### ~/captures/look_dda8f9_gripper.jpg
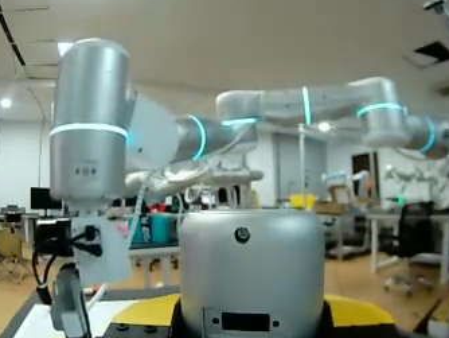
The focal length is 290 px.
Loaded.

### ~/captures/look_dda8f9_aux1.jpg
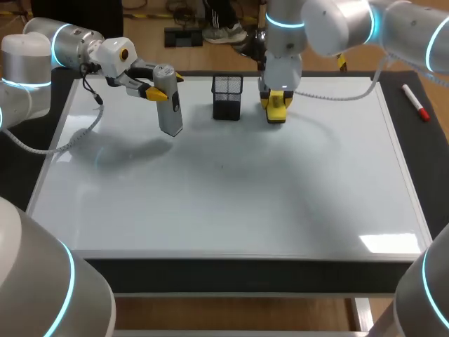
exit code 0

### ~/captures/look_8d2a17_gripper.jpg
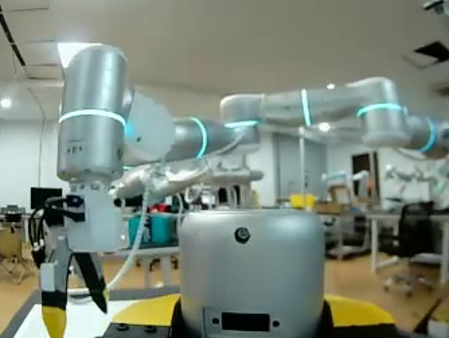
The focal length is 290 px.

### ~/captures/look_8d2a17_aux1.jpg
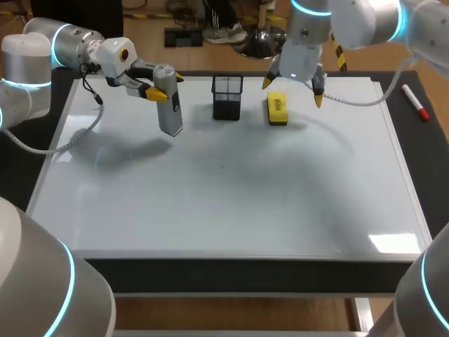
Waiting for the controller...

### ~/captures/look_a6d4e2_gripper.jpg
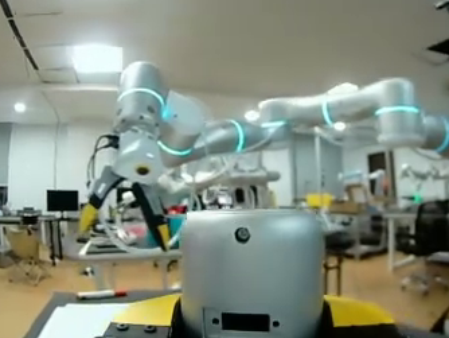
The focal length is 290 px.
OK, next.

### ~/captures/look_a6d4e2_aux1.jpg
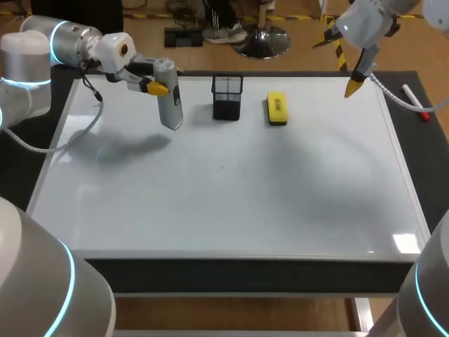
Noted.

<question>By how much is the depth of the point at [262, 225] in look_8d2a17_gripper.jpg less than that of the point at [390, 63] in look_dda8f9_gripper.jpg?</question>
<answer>2.85 m</answer>
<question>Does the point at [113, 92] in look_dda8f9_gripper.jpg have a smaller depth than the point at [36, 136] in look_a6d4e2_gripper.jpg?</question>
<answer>yes</answer>
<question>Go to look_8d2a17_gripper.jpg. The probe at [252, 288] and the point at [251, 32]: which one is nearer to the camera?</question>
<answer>the probe at [252, 288]</answer>
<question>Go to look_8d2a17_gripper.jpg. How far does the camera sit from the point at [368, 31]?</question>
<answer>2.35 m</answer>
